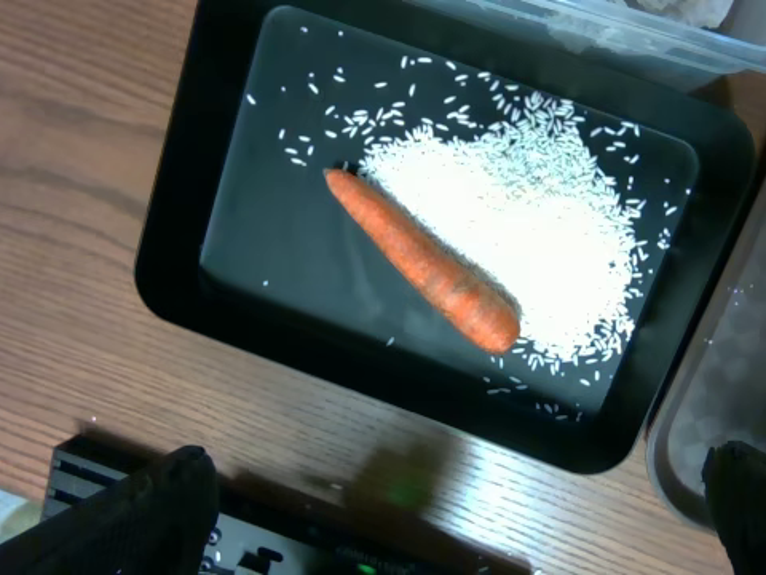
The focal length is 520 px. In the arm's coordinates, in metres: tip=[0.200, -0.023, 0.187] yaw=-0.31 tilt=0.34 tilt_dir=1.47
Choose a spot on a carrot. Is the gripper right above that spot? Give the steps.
Carrot: at (473, 305)
Spot straight below the gripper: (479, 312)
Error right in the picture ~ -0.003 m
Error up in the picture ~ 0.004 m
Picture right, in the arm's axes = (cos(yaw), sin(yaw)) = (cos(-0.31), sin(-0.31)) = (0.952, -0.305)
Picture up, in the arm's axes = (-sin(yaw), cos(yaw)) = (0.305, 0.952)
Move = error right * picture right + error up * picture up = -0.003 * (0.952, -0.305) + 0.004 * (0.305, 0.952) = (-0.002, 0.005) m
New position = tip + move = (0.200, -0.023) + (-0.002, 0.005) = (0.198, -0.018) m
Distance to move = sqrt((-0.002)**2 + 0.005**2) = 0.005 m
Lined up (within 0.02 m)? 0.005 < 0.02, so yes
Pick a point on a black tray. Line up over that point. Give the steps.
Black tray: at (203, 289)
Spot straight below the gripper: (479, 312)
Error right in the picture ~ -0.162 m
Error up in the picture ~ 0.006 m
Picture right, in the arm's axes = (cos(yaw), sin(yaw)) = (cos(-0.31), sin(-0.31)) = (0.952, -0.305)
Picture up, in the arm's axes = (-sin(yaw), cos(yaw)) = (0.305, 0.952)
Move = error right * picture right + error up * picture up = -0.162 * (0.952, -0.305) + 0.006 * (0.305, 0.952) = (-0.152, 0.055) m
New position = tip + move = (0.200, -0.023) + (-0.152, 0.055) = (0.048, 0.032) m
Distance to move = sqrt((-0.152)**2 + 0.055**2) = 0.162 m
Lined up before the move (within 0.02 m)? 0.162 >= 0.02, so no
